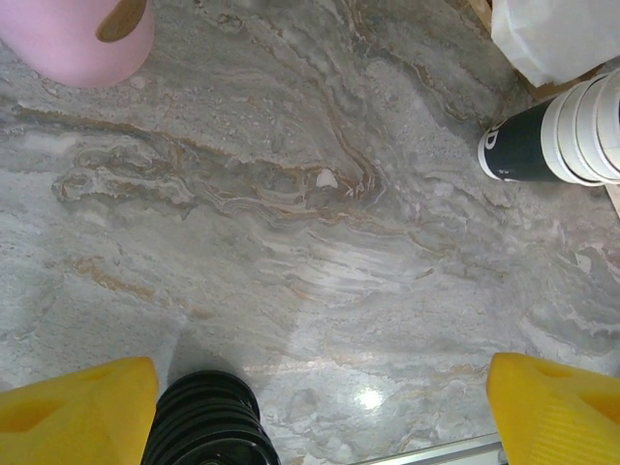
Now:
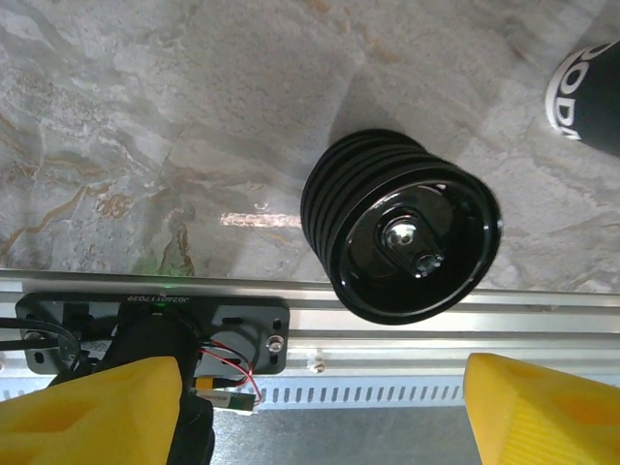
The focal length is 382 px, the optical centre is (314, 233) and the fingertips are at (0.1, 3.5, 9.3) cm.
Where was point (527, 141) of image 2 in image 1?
[326, 350]
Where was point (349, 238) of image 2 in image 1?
out of view
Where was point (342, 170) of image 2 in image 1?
[167, 421]
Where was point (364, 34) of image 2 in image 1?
[184, 303]
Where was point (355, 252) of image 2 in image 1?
out of view
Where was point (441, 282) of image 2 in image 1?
out of view
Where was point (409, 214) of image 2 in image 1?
[215, 458]
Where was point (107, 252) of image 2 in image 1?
out of view
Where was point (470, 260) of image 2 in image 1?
out of view
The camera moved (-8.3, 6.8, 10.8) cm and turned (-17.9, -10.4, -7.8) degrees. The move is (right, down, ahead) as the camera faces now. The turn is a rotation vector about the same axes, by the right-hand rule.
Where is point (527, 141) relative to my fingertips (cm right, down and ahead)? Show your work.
In image 1: (326, 350)
Lens distortion: small
Corrected for the turn = (326, 350) rotated by (17.9, 10.4, 7.8) degrees = (387, 233)
Parallax in x = 387 − 527 = -140 px
Pixels from centre = 387 − 314 = 73 px
Depth = (focal length × move right − pixels from centre × move ahead) ÷ parallax = (382 × (-8.3) − 73 × 10.8) ÷ (-140) = (-3170.6 − 788.4) ÷ (-140) = -3959 ÷ (-140) = 28.3 cm
Right of the camera ≈ 16.0 cm
Down from the camera ≈ -6.8 cm
From the fingertips = (right, down, depth) − fingertips = (16.0, -6.8, 28.3) − (0.1, 3.5, 9.3) = (15.9, -10.3, 19.0) cm
Would the fingertips close on that exact spot? no
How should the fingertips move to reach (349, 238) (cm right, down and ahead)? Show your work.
In image 1: out of view, so can't triangulate
Estimated depth ≈ 18.1 cm
Right of the camera = (x − centre x) × depth ÷ focal length = (349 − 314) × 18.1 ÷ 382 = 1.7 cm
Down from the camera = (y − centre y) × depth ÷ focal length = (238 − 233) × 18.1 ÷ 382 = 0.2 cm
From the fingertips = (right, down, depth) − fingertips = (1.7, 0.2, 18.1) − (0.1, 3.5, 9.3) = (1.6, -3.3, 8.8) cm
Would the fingertips close on that exact spot? no
